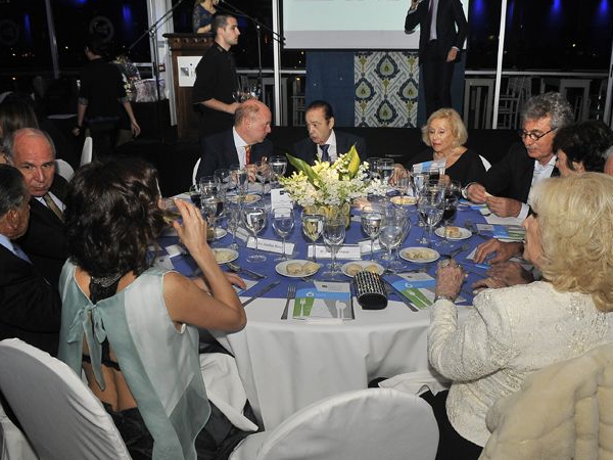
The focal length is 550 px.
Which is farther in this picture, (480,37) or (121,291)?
(480,37)

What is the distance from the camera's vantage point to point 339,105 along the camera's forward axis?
29.4ft

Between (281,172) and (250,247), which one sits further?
(281,172)

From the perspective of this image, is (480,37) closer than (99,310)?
No

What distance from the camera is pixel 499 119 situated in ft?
35.1

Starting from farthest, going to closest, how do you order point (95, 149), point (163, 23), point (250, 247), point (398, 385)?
1. point (163, 23)
2. point (95, 149)
3. point (250, 247)
4. point (398, 385)

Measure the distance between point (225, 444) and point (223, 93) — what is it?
4.37 meters

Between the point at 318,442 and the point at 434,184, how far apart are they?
1734mm

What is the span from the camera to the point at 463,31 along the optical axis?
25.4ft

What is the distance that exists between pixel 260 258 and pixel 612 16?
925 cm

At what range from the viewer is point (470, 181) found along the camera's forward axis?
371 centimetres

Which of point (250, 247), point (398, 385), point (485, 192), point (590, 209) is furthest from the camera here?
point (485, 192)

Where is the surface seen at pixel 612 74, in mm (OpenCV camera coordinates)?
(5018, -2555, 8874)

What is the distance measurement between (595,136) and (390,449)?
2201mm

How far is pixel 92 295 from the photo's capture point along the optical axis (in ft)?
5.48

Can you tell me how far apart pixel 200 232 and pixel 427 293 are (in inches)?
34.2

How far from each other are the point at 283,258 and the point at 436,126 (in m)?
1.83

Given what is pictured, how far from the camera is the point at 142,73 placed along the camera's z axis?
10.2 metres

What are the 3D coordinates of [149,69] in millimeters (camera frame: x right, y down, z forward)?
(-2846, -2925, 10108)

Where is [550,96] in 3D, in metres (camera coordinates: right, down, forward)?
(1.50, -0.82, 3.35)

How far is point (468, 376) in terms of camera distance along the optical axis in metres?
1.58

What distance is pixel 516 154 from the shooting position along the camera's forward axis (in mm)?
3592

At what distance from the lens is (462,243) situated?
256cm
